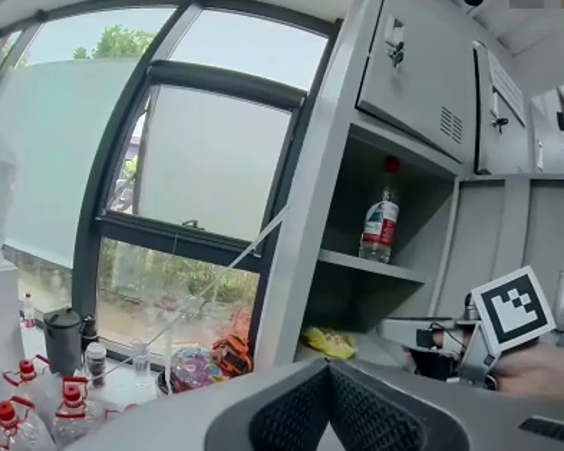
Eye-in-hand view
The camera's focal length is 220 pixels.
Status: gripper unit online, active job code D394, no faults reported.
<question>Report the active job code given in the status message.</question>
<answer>The active job code is D394.</answer>
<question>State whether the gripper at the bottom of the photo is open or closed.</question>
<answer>The gripper looks closed, with its two dark fingertips meeting at the top.</answer>
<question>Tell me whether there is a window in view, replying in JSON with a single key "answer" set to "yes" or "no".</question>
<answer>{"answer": "yes"}</answer>
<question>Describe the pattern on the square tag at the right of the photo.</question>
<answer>It has a black square with a blocky white pattern inside, surrounded by a white border.</answer>
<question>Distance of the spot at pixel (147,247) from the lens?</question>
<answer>101.1 cm</answer>
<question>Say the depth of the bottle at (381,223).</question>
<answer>40.2 cm</answer>
